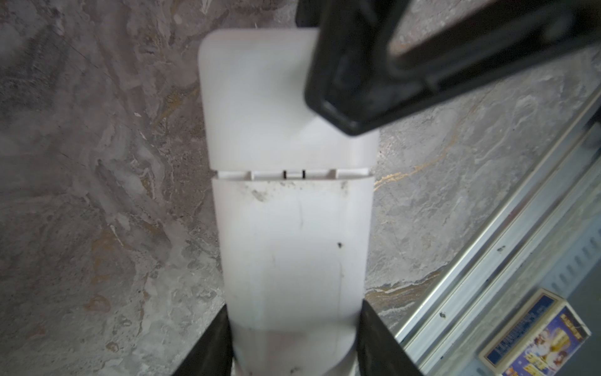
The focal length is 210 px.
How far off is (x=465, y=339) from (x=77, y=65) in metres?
0.37

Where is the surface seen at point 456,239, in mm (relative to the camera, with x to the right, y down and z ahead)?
(143, 37, 185)

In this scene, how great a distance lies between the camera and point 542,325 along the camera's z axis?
7.48 inches

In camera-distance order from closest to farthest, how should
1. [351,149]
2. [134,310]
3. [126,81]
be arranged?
[351,149] → [126,81] → [134,310]

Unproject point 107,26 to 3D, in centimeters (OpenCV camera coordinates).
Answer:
(-10.8, -9.1, 12.1)

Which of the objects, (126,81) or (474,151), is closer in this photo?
(126,81)

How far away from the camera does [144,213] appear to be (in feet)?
0.47

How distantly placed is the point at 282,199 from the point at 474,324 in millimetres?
256

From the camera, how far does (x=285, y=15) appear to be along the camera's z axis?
0.13 meters

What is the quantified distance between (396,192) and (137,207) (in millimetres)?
188

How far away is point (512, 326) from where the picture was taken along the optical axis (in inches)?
7.98

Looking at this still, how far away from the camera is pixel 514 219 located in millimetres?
192

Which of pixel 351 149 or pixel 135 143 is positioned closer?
pixel 351 149

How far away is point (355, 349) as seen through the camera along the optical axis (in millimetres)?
88

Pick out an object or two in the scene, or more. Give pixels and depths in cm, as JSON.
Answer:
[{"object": "remote", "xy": [285, 243], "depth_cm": 7.0}]

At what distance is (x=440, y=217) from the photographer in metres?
0.18

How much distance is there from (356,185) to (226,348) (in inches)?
2.92

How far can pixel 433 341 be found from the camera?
7.96 inches
